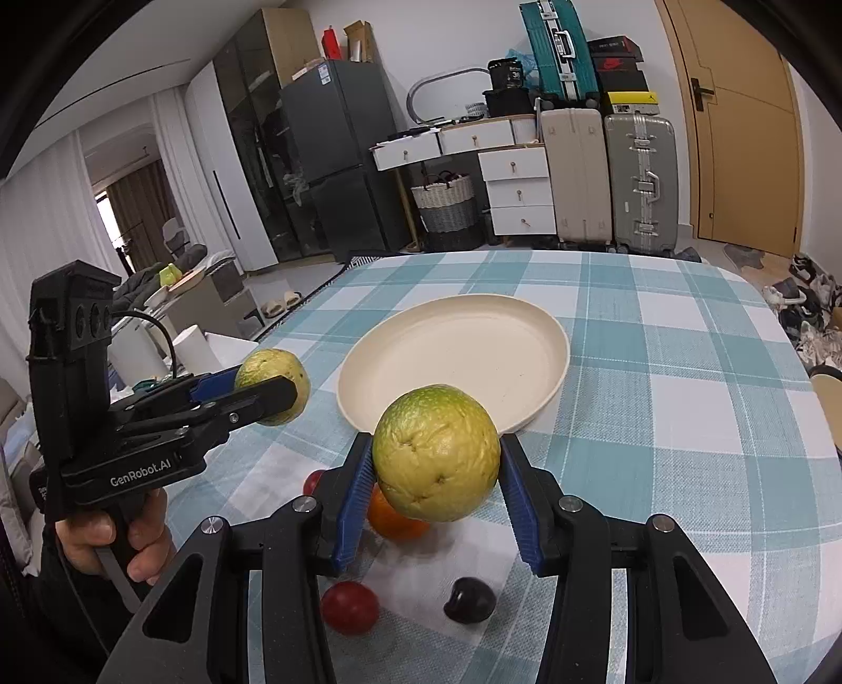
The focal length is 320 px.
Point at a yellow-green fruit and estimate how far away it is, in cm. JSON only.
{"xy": [437, 445], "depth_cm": 9.8}
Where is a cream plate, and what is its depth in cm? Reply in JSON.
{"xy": [498, 348], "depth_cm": 29.9}
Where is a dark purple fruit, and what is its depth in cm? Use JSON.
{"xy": [472, 602], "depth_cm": 12.4}
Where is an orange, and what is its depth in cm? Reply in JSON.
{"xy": [399, 528], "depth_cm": 16.4}
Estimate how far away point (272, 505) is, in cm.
21.7
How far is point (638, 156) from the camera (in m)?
1.034
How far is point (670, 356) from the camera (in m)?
0.235
